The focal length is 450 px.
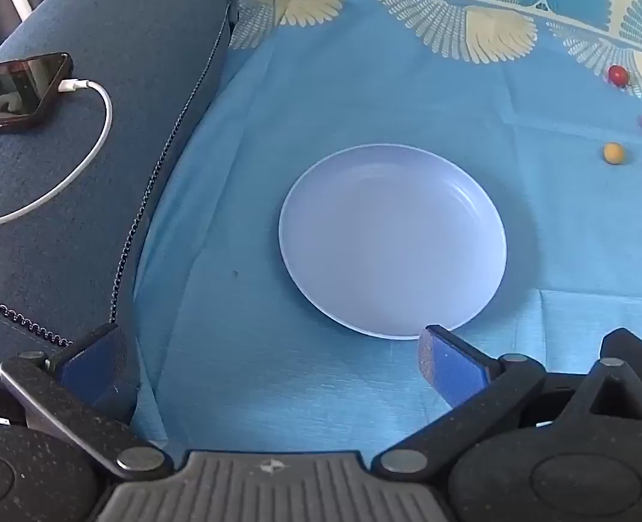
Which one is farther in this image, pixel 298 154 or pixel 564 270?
pixel 298 154

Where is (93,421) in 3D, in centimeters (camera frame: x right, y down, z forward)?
(-3.9, 3.0, 6.9)

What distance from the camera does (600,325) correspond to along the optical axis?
357 mm

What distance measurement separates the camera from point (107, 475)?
58mm

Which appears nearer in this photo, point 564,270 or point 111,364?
point 111,364

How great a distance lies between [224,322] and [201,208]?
0.12 metres

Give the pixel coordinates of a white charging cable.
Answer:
(47,191)

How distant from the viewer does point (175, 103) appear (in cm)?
42.0

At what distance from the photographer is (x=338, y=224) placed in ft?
1.31

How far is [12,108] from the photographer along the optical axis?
0.25m

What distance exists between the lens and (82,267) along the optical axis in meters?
0.29

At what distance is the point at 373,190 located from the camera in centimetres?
41.9

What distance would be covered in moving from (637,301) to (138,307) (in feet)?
1.56

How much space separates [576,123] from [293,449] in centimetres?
49.4

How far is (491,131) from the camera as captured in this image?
1.559 feet

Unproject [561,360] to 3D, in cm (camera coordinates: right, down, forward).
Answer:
(20.9, 8.9, 34.3)

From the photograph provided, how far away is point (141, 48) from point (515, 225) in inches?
15.68

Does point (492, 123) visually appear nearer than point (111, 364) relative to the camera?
No
